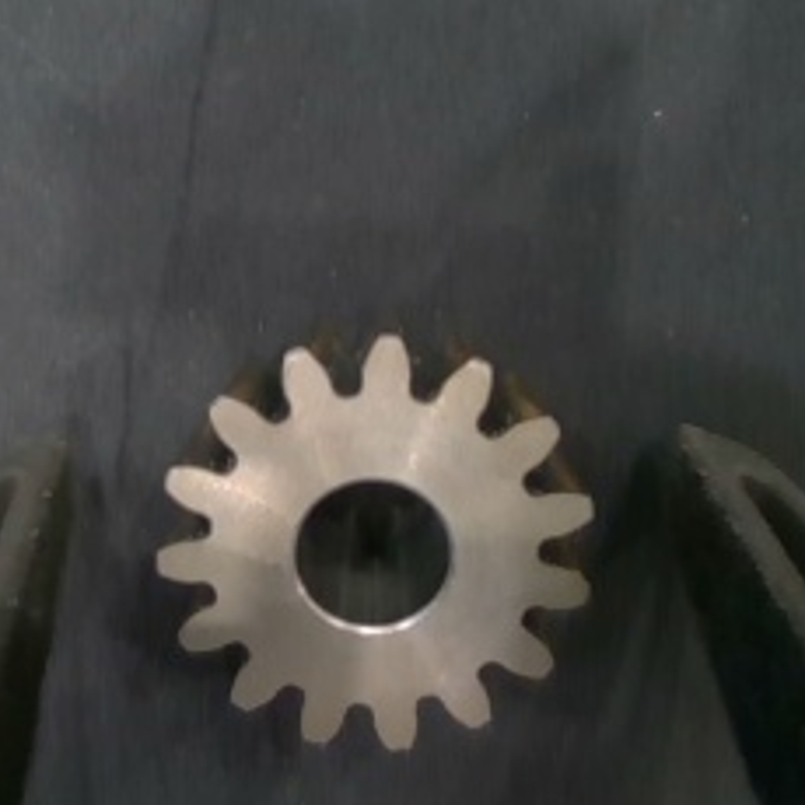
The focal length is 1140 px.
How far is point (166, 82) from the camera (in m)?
0.12
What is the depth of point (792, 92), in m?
0.12
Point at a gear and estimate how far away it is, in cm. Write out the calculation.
Location: (369, 456)
Opposite edges: (361, 705), (394, 336)
Size in the image = √((394 − 361)² + (705 − 336)²) = 370 px
Actual size ≈ 3.7 cm
Depth = focal length × actual size / size in the image = 1140 × 3.7 / 370 = 11.4 cm
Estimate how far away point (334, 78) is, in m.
0.12
